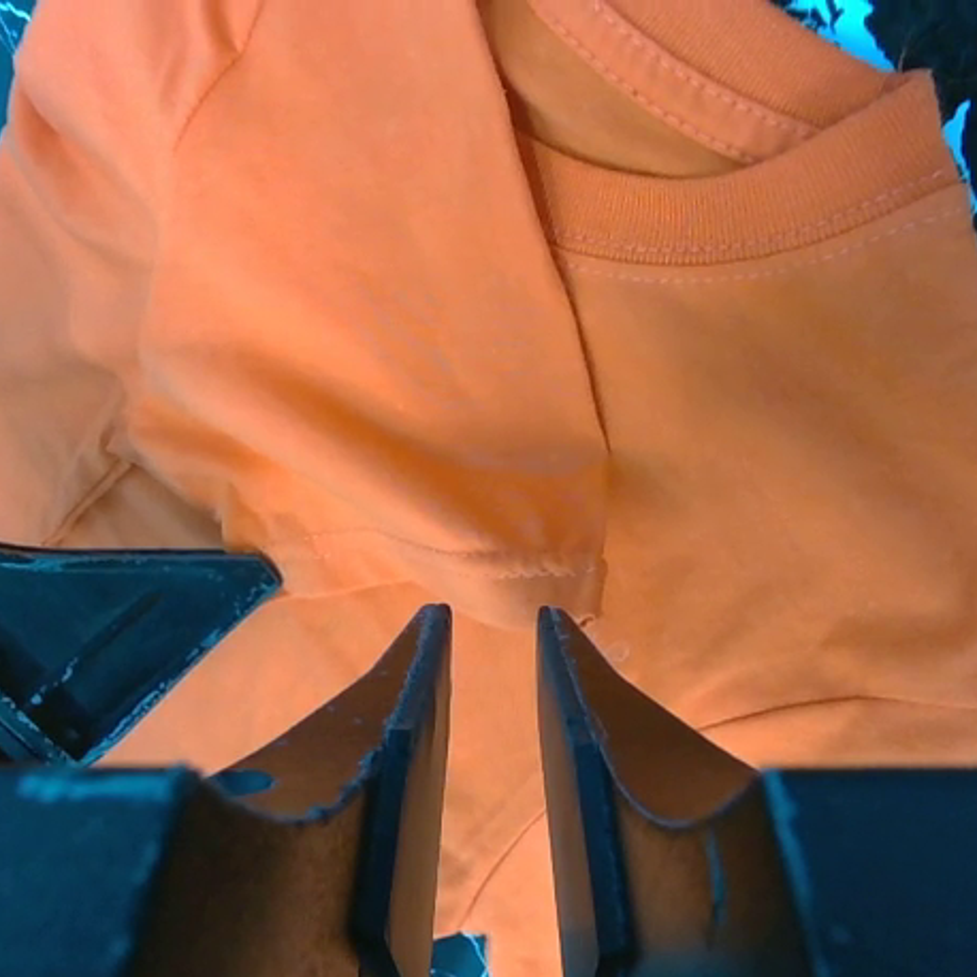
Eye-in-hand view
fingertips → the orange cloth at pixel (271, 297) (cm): 12.8
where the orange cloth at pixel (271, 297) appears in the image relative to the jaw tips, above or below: above
